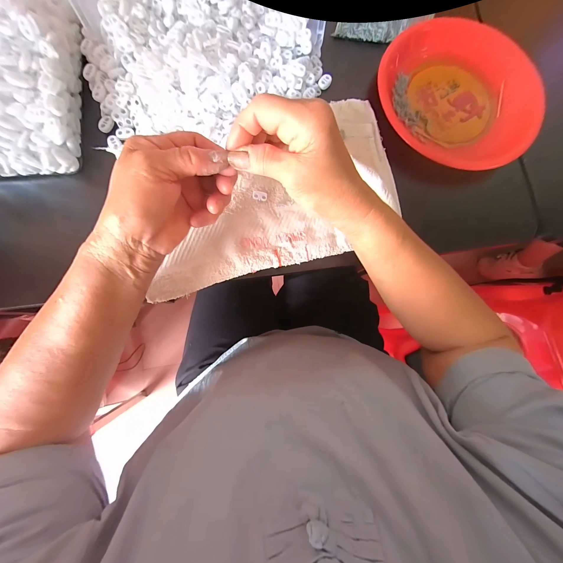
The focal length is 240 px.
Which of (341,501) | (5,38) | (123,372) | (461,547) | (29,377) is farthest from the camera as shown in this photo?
(123,372)

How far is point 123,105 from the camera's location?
304 mm

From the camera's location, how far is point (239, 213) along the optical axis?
298mm

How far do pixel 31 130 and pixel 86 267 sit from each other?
0.222 metres

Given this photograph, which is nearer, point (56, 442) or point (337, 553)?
point (337, 553)

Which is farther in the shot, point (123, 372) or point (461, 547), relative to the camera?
point (123, 372)

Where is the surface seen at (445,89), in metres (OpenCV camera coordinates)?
(0.239, -0.280, 0.345)

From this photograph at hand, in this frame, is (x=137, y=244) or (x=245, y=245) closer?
(x=137, y=244)

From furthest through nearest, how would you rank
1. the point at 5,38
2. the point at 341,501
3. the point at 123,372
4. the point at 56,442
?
the point at 123,372, the point at 5,38, the point at 56,442, the point at 341,501

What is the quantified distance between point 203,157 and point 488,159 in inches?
14.50

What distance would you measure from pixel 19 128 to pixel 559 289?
4.014 ft

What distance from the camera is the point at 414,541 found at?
0.142m

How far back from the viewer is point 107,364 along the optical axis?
241 mm

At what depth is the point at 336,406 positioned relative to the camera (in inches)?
8.66

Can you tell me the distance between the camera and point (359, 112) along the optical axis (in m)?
0.327

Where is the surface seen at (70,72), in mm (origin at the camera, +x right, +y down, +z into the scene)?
(-261, -258, 293)

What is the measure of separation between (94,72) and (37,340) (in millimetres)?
343

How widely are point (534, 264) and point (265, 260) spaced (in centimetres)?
117.5

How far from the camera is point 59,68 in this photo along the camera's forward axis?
27.1 cm

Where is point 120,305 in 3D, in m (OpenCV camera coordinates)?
(-0.146, 0.022, 0.215)

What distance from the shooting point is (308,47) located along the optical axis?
327mm

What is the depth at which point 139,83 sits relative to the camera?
29.4cm

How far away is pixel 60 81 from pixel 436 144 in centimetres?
47.4
